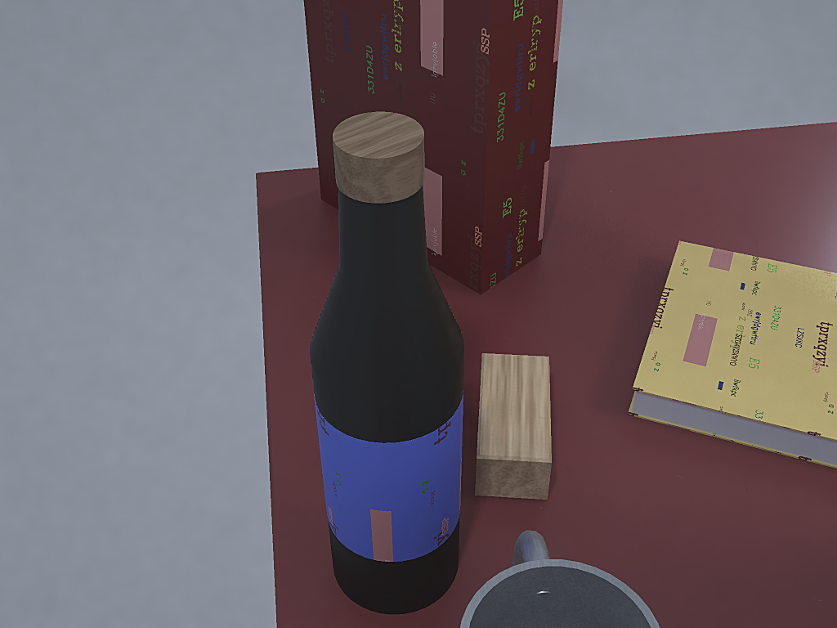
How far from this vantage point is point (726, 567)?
1.541 feet

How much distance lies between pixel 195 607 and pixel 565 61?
69.41 inches

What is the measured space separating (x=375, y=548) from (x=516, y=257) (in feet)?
0.872

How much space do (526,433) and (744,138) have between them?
39.0 centimetres

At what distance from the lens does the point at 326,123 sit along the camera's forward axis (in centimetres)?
65.9

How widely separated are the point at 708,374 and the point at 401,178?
0.284m

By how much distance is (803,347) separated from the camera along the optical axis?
55.6 cm

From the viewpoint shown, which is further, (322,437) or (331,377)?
(322,437)

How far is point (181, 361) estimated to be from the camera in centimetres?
173.4

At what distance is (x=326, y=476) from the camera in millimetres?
415

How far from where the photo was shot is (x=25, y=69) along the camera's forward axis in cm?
258.4

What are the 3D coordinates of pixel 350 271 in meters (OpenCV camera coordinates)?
(-0.024, -0.015, 0.349)

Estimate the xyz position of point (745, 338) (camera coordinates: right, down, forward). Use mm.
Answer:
(185, 14, 563)

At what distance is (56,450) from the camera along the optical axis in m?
1.578

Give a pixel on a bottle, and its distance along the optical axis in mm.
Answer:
(388, 379), 360 mm

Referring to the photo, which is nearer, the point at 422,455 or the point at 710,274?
the point at 422,455

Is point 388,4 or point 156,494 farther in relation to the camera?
point 156,494

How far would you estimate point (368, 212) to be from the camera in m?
0.329
